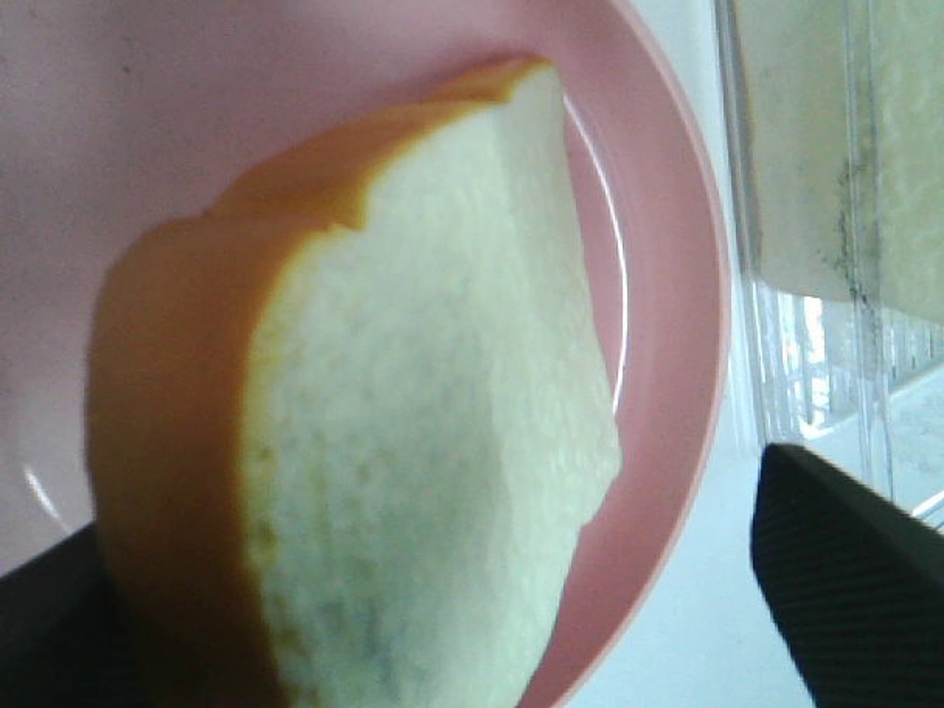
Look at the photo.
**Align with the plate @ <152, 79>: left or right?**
The plate @ <152, 79>? left.

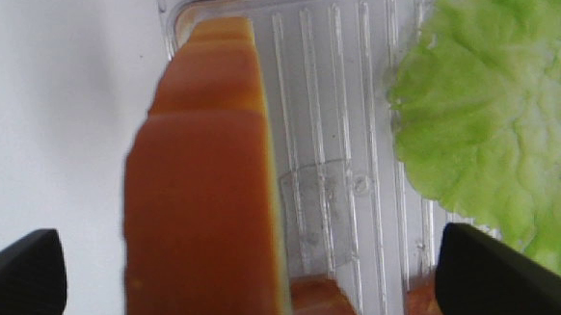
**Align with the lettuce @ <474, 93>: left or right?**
The lettuce @ <474, 93>? right.

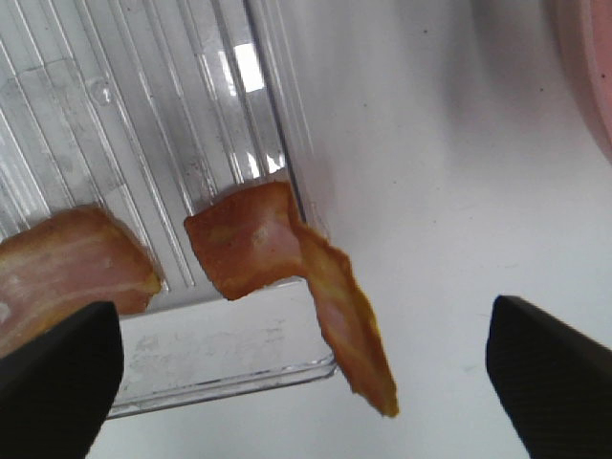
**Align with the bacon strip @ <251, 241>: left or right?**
The bacon strip @ <251, 241>? left.

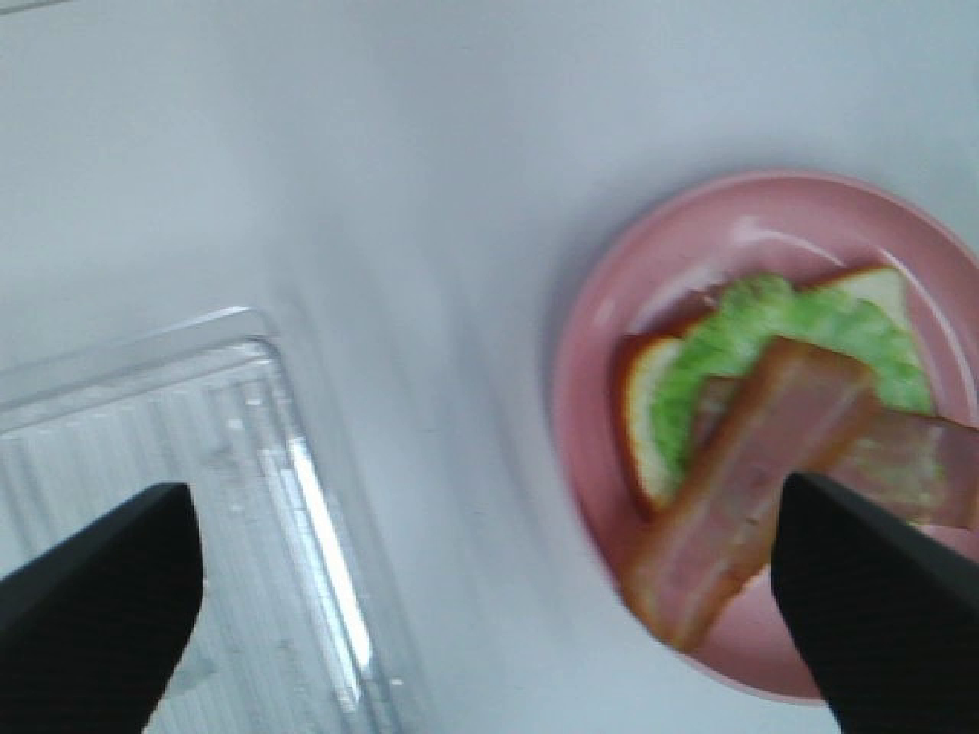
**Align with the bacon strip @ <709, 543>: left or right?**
The bacon strip @ <709, 543>? right.

